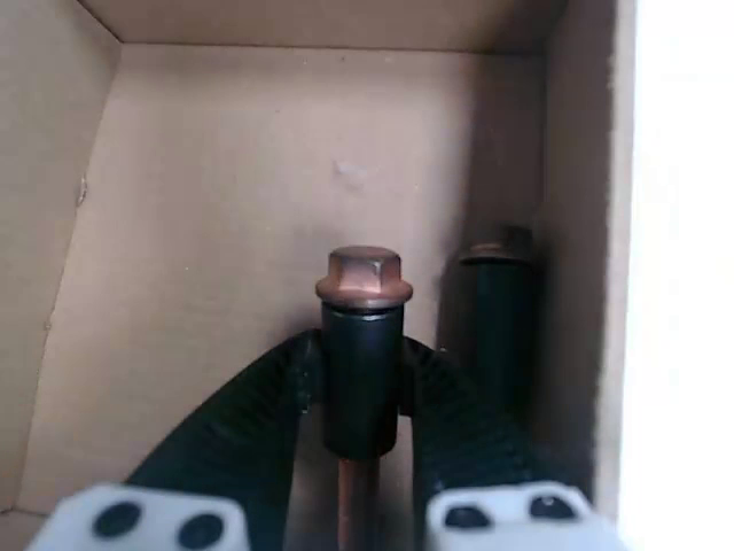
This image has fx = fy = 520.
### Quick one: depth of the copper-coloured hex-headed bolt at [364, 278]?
11.6 centimeters.

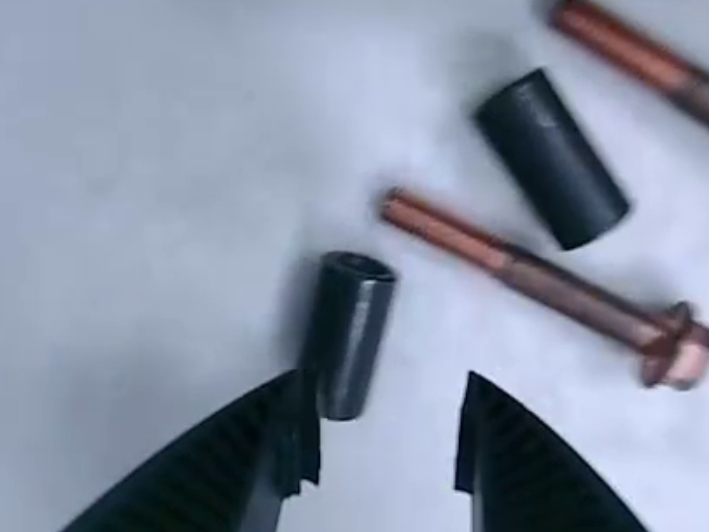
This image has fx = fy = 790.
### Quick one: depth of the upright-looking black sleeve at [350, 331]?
16.4 centimeters.

